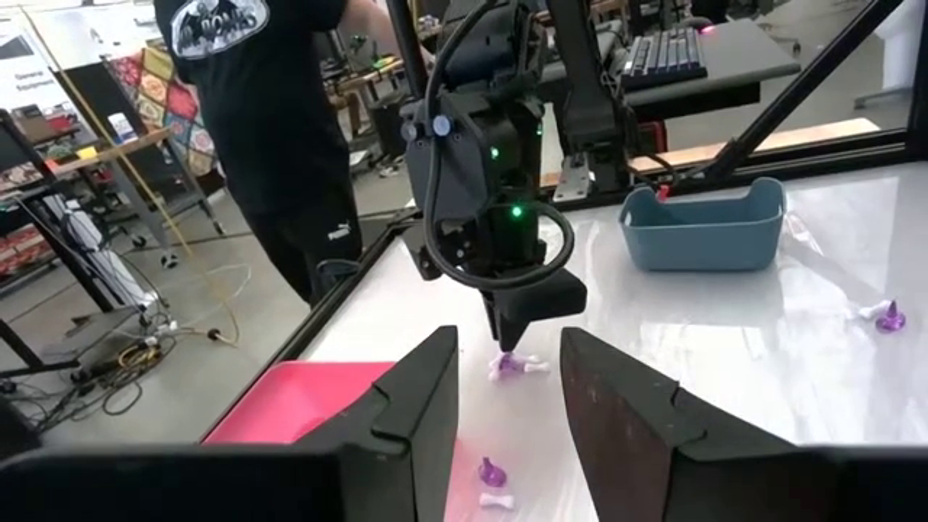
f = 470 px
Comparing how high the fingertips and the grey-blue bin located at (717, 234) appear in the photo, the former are lower.
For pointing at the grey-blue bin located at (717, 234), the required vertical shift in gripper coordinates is down.
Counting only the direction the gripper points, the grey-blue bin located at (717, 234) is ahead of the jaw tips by 33.5cm.
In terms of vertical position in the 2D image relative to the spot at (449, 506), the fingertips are further up.
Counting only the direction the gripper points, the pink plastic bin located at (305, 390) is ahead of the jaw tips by 28.1cm.
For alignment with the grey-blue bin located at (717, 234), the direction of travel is right.
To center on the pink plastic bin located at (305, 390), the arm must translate left.
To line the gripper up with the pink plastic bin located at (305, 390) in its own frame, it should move 16.6cm to the left and 20.9cm down.
